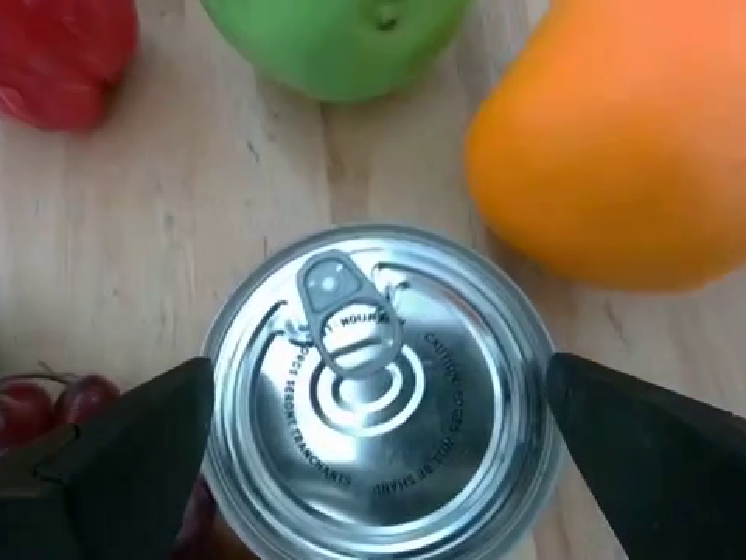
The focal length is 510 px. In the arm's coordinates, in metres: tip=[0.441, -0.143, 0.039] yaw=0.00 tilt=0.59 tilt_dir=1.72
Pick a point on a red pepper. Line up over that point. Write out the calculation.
Red pepper: at (22, 61)
Where the gripper would land: (381, 373)
Error right in the image ≈ -0.091 m
Error up in the image ≈ 0.080 m
Image right, in the arm's axes = (cos(yaw), sin(yaw)) = (cos(0.00), sin(0.00)) = (1.000, 0.000)
Image up, in the arm's axes = (-sin(yaw), cos(yaw)) = (0.000, 1.000)
Move = error right × image right + error up × image up = -0.091 × (1.000, 0.000) + 0.080 × (0.000, 1.000) = (-0.091, 0.080) m
New position = tip + move = (0.441, -0.143) + (-0.091, 0.080) = (0.350, -0.063) m
Length of the move = √((-0.091)² + 0.080²) = 0.121 m
Lined up already (within 0.02 m)? 0.121 ≥ 0.02, so no
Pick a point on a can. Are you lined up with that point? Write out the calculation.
Can: at (384, 448)
Where the gripper would land: (381, 373)
Error right in the image ≈ 0.000 m
Error up in the image ≈ -0.016 m
Image right, in the arm's axes = (cos(yaw), sin(yaw)) = (cos(0.00), sin(0.00)) = (1.000, 0.000)
Image up, in the arm's axes = (-sin(yaw), cos(yaw)) = (0.000, 1.000)
Move = error right × image right + error up × image up = 0.000 × (1.000, 0.000) + (-0.016) × (0.000, 1.000) = (0.000, -0.016) m
New position = tip + move = (0.441, -0.143) + (0.000, -0.016) = (0.441, -0.159) m
Length of the move = √(0.000² + (-0.016)²) = 0.016 m
Lined up (within 0.02 m)? 0.016 < 0.02, so yes
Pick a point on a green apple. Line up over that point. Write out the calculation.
Green apple: at (347, 49)
Where the gripper would land: (381, 373)
Error right in the image ≈ -0.006 m
Error up in the image ≈ 0.077 m
Image right, in the arm's axes = (cos(yaw), sin(yaw)) = (cos(0.00), sin(0.00)) = (1.000, 0.000)
Image up, in the arm's axes = (-sin(yaw), cos(yaw)) = (0.000, 1.000)
Move = error right × image right + error up × image up = -0.006 × (1.000, 0.000) + 0.077 × (0.000, 1.000) = (-0.006, 0.077) m
New position = tip + move = (0.441, -0.143) + (-0.006, 0.077) = (0.435, -0.066) m
Length of the move = √((-0.006)² + 0.077²) = 0.077 m
Lined up already (within 0.02 m)? 0.077 ≥ 0.02, so no
